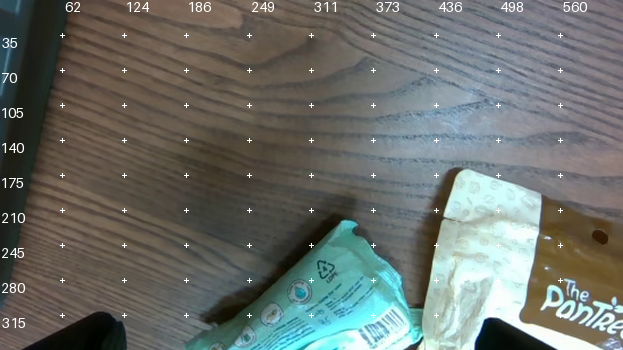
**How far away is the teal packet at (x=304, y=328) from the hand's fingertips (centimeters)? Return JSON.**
{"result_cm": 10.6}

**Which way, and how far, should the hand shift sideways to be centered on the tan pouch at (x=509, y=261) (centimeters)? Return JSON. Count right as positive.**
{"right_cm": 10.2}

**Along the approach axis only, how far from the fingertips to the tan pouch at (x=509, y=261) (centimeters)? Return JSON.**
{"result_cm": 7.4}

